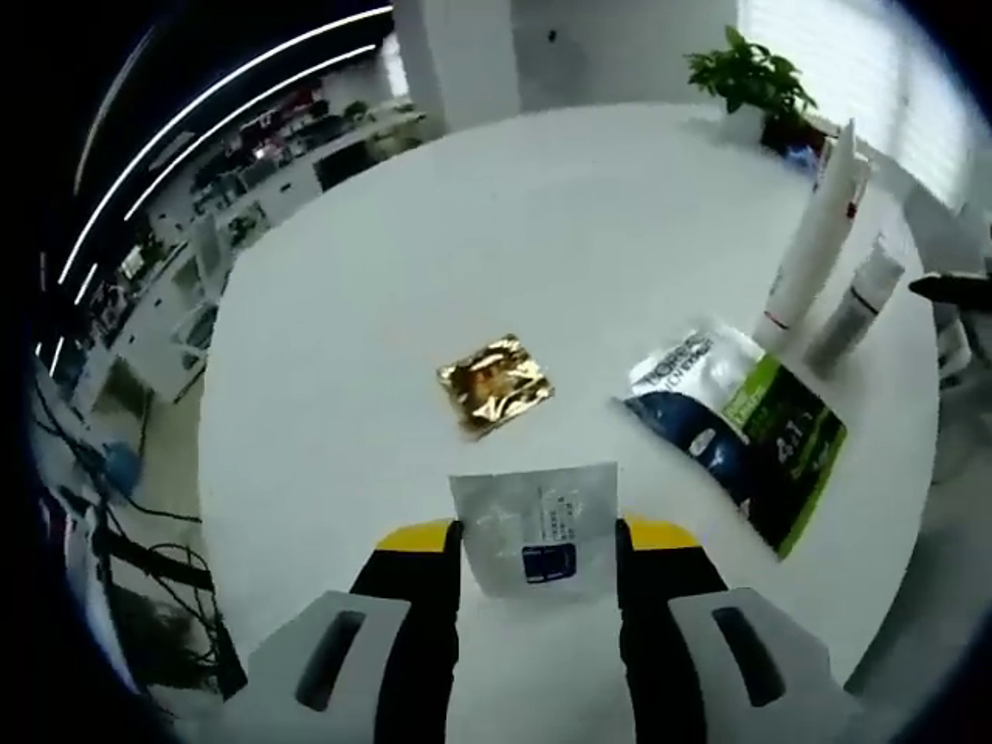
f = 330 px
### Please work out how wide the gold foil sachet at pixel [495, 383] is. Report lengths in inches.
2.4

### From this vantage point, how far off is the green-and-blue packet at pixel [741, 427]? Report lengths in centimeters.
17.6

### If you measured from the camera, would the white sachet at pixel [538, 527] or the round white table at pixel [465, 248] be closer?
white sachet

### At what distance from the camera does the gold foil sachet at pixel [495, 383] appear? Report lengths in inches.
8.8

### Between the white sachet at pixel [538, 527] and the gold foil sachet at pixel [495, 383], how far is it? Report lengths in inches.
4.7

